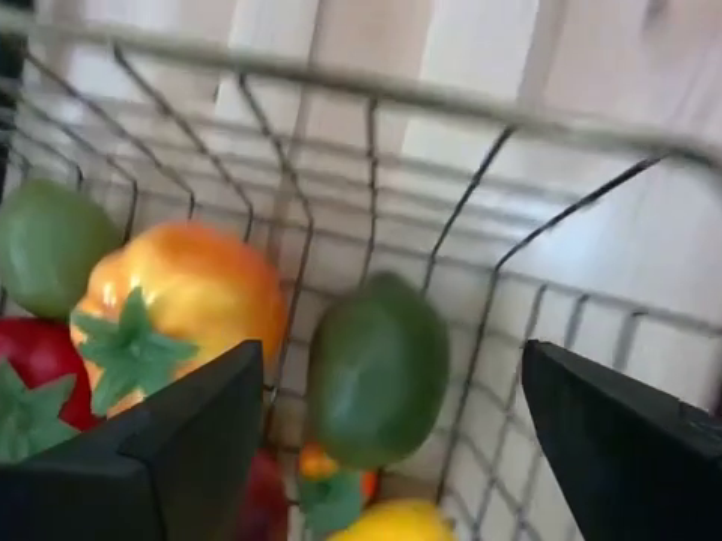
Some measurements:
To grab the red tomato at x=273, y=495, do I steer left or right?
Left.
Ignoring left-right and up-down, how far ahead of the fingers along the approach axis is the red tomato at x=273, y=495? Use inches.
Approximately 2 in.
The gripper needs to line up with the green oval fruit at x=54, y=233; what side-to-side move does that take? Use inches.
About 5 in left.
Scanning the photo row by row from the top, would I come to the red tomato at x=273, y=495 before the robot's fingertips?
No.
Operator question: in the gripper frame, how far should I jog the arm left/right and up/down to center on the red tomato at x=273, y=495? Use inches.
It's 2 in left and 4 in down.
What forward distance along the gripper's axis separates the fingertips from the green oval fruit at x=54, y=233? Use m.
Close to 0.09 m.
